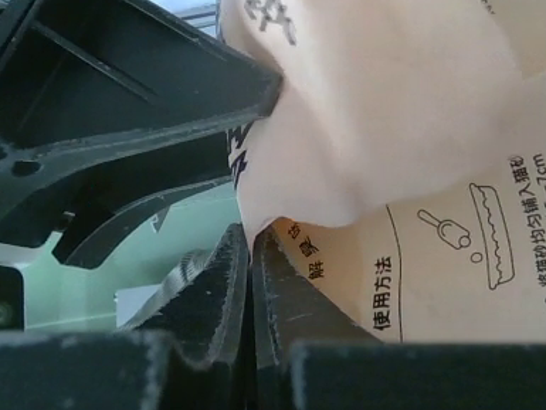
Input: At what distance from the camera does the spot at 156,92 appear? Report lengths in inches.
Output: Its depth is about 6.4 inches.
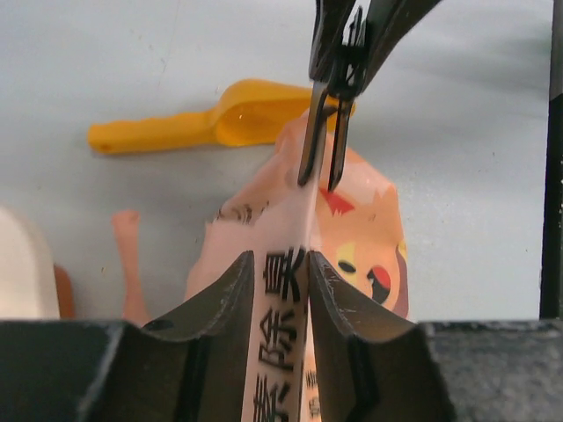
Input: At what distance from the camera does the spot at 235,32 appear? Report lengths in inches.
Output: Its depth is about 13.6 inches.
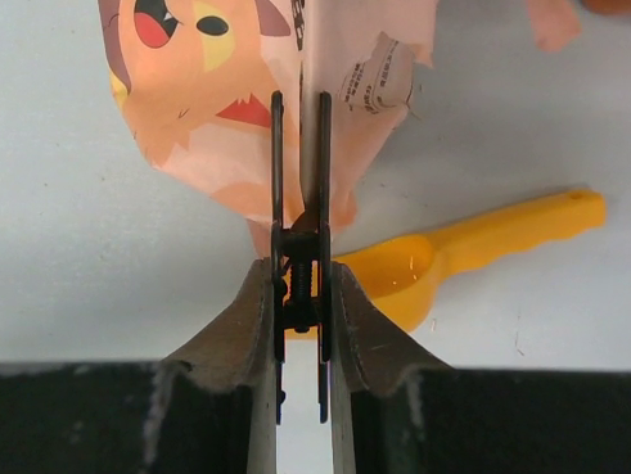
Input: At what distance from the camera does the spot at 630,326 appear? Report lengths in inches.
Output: Its depth is about 13.0 inches.
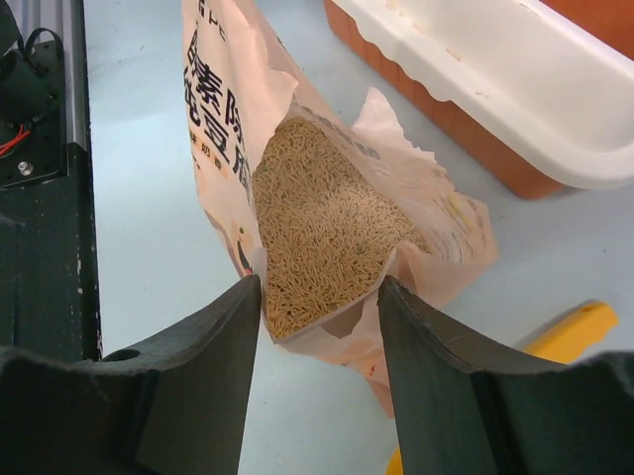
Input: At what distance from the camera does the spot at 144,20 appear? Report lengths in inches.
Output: Its depth is about 19.6 inches.
